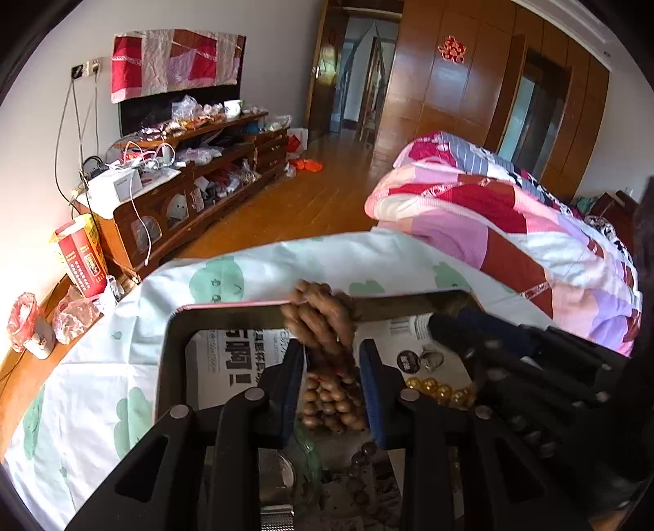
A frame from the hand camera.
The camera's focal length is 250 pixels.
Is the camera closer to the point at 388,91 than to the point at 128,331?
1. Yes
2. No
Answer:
2
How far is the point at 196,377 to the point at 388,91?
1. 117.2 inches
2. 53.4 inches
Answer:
1
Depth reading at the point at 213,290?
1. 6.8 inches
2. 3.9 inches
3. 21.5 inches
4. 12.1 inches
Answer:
1
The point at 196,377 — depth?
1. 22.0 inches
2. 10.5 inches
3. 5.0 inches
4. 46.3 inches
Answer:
3
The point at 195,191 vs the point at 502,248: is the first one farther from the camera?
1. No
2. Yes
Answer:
2
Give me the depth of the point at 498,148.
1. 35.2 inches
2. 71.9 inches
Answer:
2
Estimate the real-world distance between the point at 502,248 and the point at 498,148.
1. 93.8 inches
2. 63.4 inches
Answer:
1
